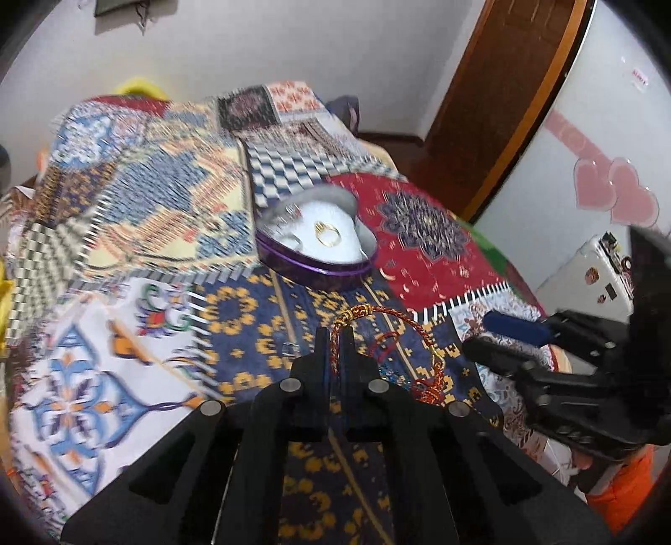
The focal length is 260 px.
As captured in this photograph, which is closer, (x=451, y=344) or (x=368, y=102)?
(x=451, y=344)

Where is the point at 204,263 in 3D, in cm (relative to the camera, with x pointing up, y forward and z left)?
(0.6, 19.7, 11.0)

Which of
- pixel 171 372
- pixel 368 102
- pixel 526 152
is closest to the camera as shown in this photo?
pixel 171 372

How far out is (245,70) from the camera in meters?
0.950

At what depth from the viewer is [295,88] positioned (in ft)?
1.906

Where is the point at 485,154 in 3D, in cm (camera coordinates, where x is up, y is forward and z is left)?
(81.2, 144.1, -103.9)

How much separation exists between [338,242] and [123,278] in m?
0.183

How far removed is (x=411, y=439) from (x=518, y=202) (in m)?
1.188

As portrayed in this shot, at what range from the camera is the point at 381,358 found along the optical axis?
17.4 centimetres

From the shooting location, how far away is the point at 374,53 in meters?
1.156

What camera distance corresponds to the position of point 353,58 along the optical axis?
114.2 cm

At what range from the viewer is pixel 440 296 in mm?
210

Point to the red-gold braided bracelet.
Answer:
(379,312)

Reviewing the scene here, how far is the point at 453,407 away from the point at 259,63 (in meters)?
1.472

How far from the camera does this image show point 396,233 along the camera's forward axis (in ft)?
0.850

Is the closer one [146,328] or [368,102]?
[146,328]

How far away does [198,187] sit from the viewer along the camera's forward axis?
236mm

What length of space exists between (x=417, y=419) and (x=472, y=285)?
201 millimetres
